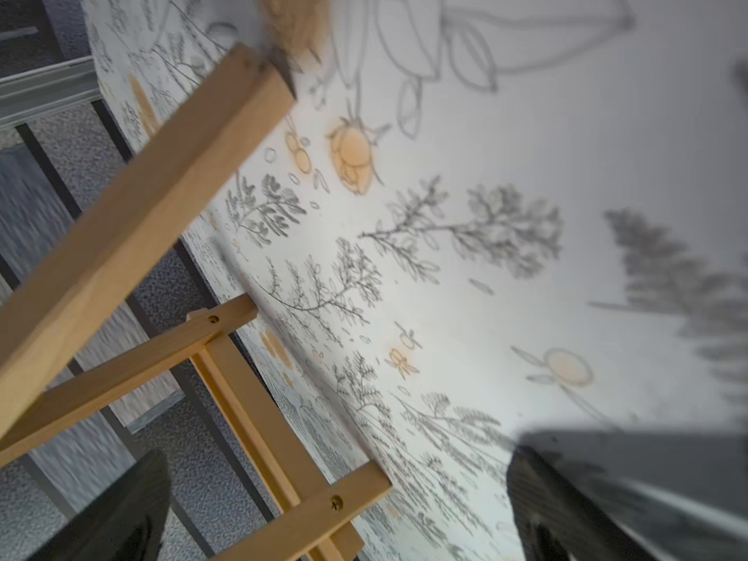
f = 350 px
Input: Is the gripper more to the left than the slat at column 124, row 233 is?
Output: Nope.
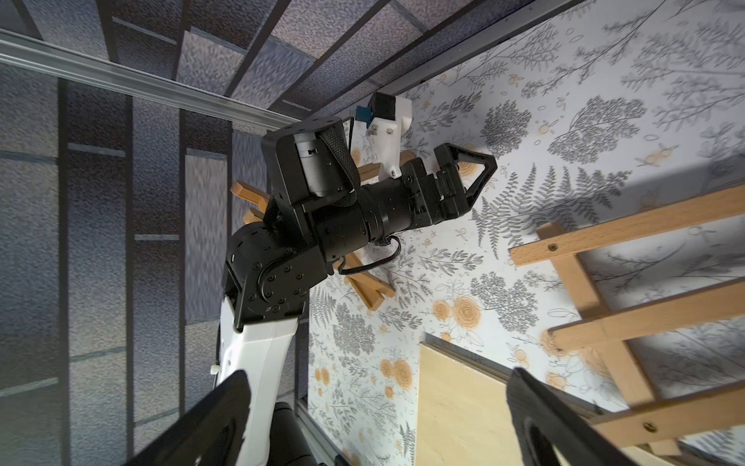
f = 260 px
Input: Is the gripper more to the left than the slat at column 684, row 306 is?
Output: Yep.
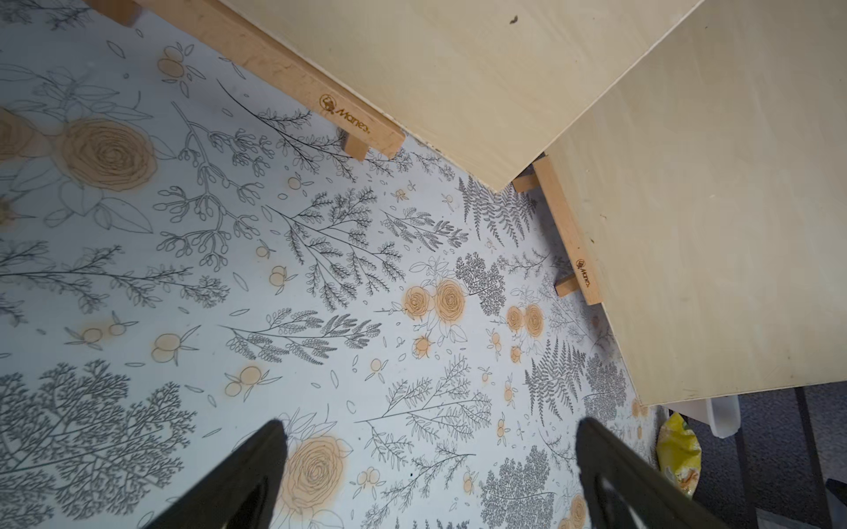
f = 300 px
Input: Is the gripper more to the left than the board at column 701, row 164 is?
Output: Yep.
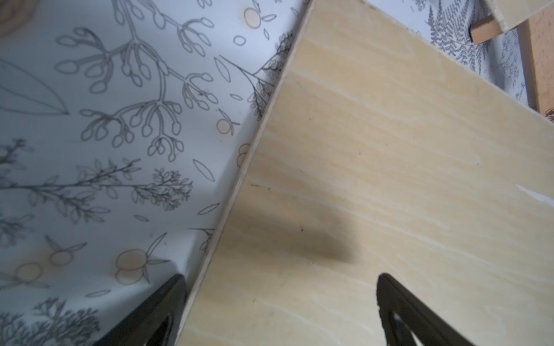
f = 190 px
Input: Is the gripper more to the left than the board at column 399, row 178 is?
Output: Yep.
